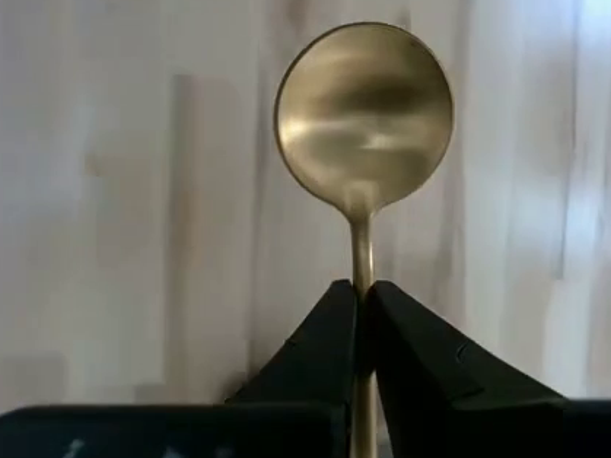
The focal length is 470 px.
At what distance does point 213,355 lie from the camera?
0.829ft

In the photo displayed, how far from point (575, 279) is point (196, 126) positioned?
0.290 meters

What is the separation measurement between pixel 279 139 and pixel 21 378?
0.635ft

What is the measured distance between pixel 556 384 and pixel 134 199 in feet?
1.054

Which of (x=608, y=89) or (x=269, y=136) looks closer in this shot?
(x=269, y=136)

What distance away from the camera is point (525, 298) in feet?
1.074

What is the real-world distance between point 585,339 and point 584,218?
9.4 centimetres

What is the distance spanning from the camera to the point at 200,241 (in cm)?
24.5

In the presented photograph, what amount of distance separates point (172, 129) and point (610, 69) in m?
0.316

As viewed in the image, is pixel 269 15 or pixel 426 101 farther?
pixel 269 15

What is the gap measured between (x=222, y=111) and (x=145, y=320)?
112 mm

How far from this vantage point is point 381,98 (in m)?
0.101

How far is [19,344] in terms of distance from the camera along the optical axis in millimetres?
221

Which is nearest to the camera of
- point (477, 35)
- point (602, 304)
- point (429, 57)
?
point (429, 57)

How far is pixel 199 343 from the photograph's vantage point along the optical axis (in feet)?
0.818

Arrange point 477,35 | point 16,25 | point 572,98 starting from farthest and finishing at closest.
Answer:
point 572,98 → point 477,35 → point 16,25

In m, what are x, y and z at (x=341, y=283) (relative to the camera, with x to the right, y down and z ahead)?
(0.008, 0.012, 0.103)

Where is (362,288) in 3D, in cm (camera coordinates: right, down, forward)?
(1.2, 1.3, 10.2)

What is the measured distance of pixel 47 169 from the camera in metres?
0.218

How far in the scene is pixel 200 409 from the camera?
3.5cm

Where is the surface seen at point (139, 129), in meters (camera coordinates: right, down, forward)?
(-0.080, -0.048, 0.230)

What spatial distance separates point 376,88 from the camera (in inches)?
3.97

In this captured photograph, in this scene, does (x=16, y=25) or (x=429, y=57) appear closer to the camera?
(x=429, y=57)
